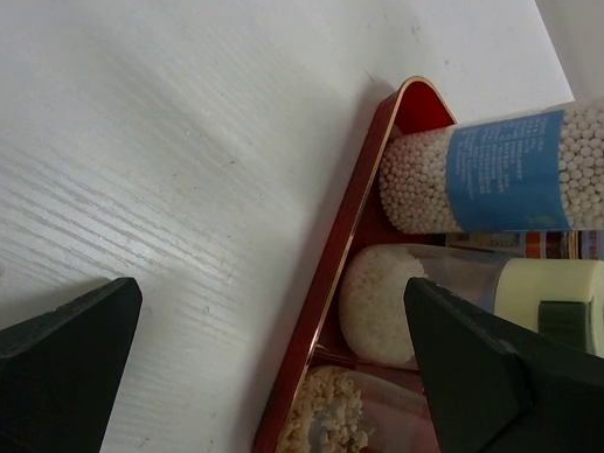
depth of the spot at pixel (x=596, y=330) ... 17 cm
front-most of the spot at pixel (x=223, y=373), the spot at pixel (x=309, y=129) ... the spot at pixel (x=223, y=373)
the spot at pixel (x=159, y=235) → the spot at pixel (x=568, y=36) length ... 56 cm
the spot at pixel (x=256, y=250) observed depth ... 19 cm
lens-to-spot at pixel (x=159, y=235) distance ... 16 cm
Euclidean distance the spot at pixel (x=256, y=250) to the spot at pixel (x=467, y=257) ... 9 cm
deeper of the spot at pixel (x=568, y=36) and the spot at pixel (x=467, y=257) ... the spot at pixel (x=568, y=36)
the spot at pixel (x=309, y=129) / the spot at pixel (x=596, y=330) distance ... 15 cm
